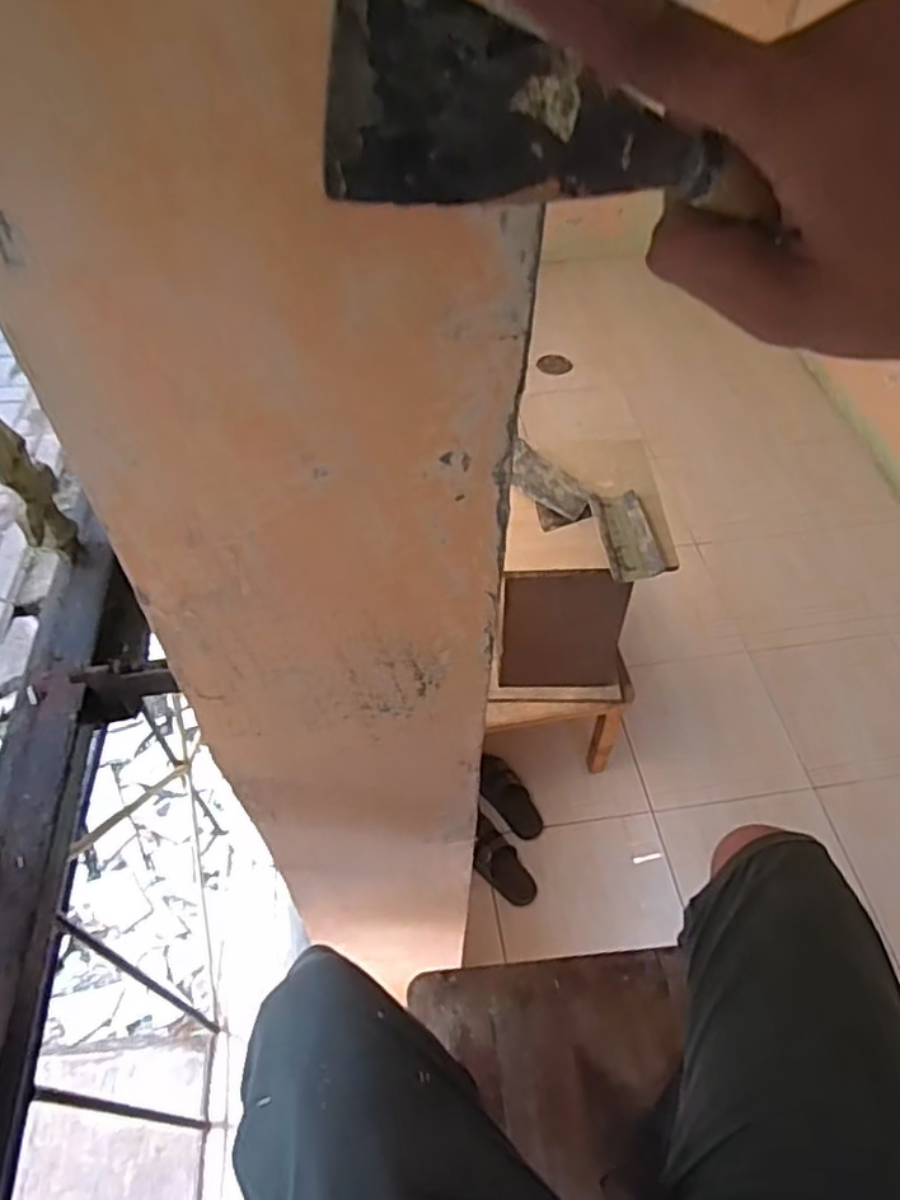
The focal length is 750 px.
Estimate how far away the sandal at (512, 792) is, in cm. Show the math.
Opposite edges: (481, 761), (542, 831)
Real span ≈ 22.3 cm
Span in the image = sqrt((542 - 481)^2 + (831 - 761)^2) = 93 px
Distance from the camera = focal length * real span / span in the image = 750 * 22.3 / 93 = 179.8 cm
